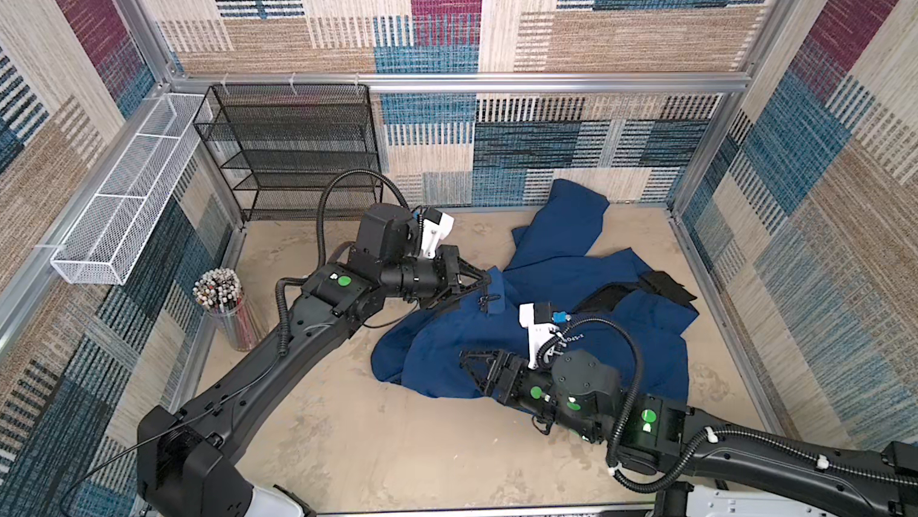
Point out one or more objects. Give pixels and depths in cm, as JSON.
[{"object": "black wire mesh shelf", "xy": [285, 151], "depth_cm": 111.9}, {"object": "white wire mesh basket", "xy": [102, 247], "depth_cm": 71.2}]
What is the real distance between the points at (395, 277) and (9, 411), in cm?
53.8
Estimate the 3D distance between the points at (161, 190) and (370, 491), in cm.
61.7
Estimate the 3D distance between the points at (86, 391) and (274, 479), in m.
0.337
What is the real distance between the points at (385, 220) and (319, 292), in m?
0.118
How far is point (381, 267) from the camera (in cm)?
57.6
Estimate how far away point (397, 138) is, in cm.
110.1
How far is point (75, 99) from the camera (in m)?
0.720
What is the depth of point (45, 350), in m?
0.663
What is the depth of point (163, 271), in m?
0.938
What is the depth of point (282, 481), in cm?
81.4
